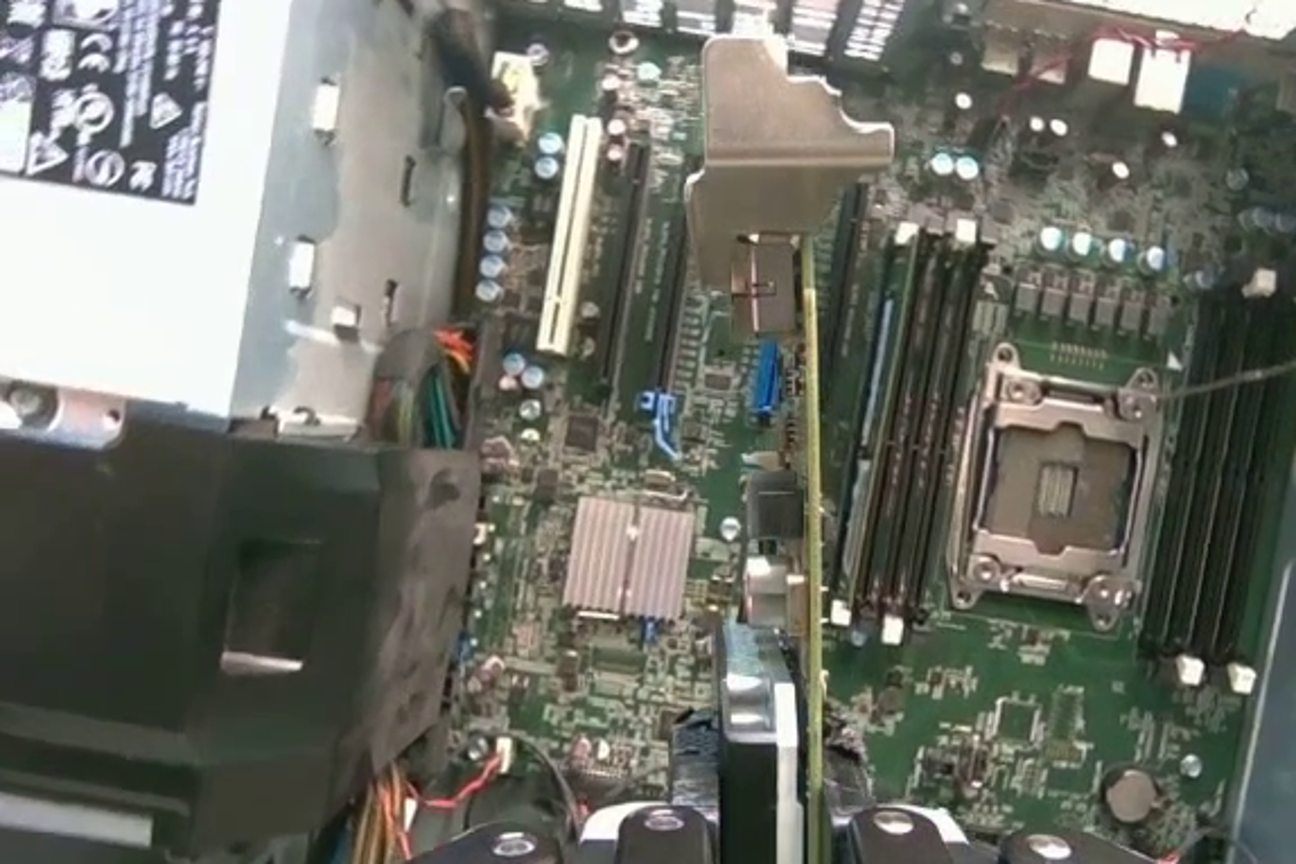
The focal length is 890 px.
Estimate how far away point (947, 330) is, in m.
0.336
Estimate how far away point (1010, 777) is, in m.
0.347
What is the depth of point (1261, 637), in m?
0.344
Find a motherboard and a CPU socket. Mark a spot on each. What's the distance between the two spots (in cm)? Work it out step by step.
Motherboard: pixel (1062, 274), depth ≈ 33.9 cm
CPU socket: pixel (1062, 450), depth ≈ 34.0 cm
Offset in the image plane ≈ 6.7 cm
Depth offset = 34.0 - 33.9 = 0.1 cm
Total distance = √(offset in the image plane² + depth offset²) = √(6.7² + 0.1²) = 6.7 cm
